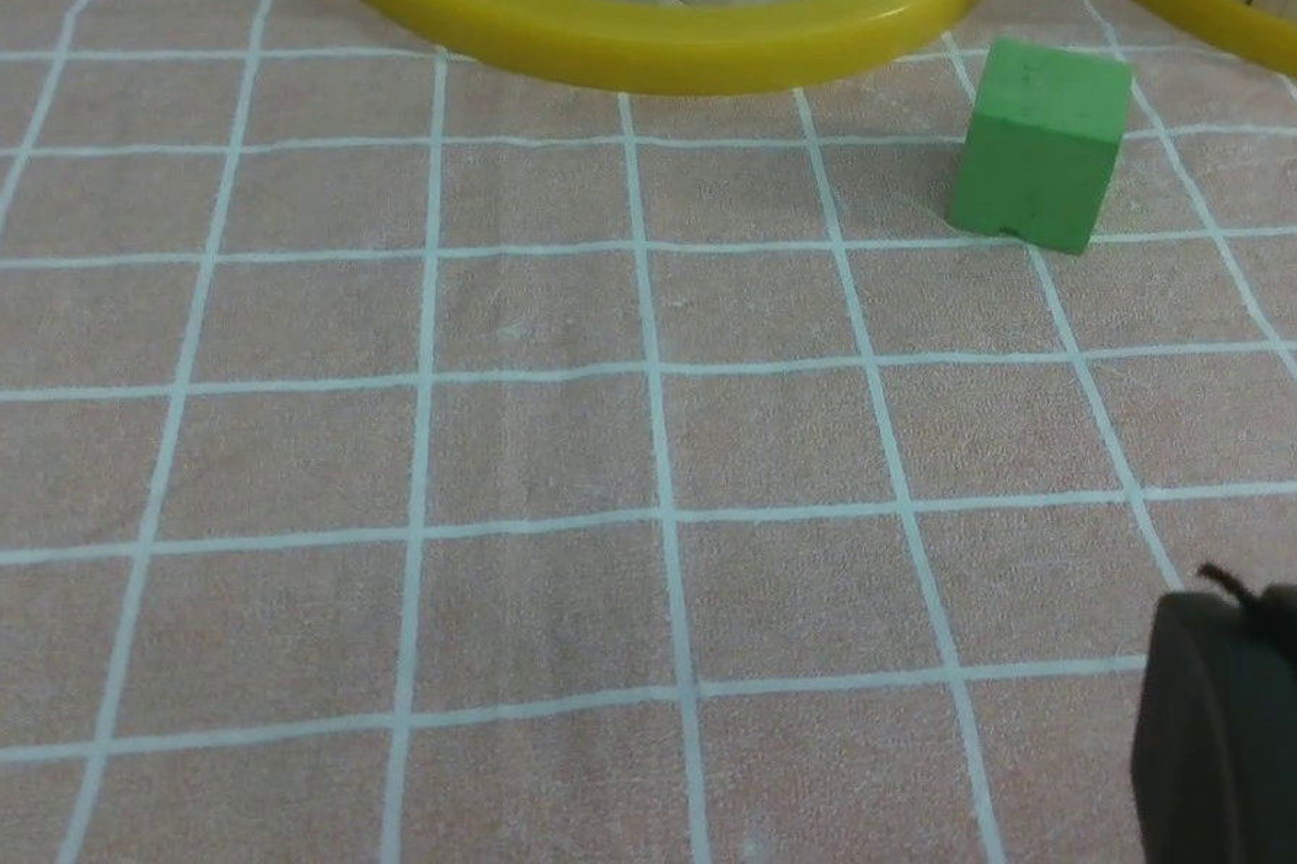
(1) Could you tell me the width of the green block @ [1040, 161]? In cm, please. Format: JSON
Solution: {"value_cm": 3.5}
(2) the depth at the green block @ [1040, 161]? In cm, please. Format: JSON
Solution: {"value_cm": 30.8}
